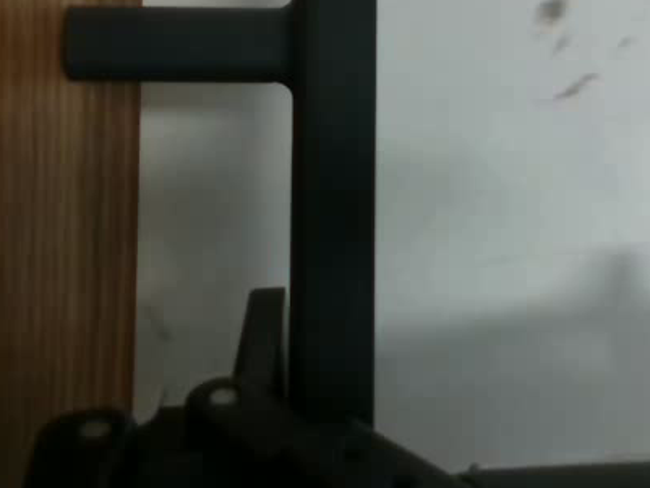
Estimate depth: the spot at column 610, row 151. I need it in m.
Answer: That's 0.226 m.
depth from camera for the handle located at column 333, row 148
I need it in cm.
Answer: It's 15.4 cm away.
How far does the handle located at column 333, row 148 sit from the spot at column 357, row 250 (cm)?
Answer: approx 1.7 cm
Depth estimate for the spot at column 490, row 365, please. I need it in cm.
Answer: It's about 22.7 cm away.
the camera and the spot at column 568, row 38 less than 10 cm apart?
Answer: no
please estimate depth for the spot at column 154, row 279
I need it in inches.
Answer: Estimated at 9.2 in.
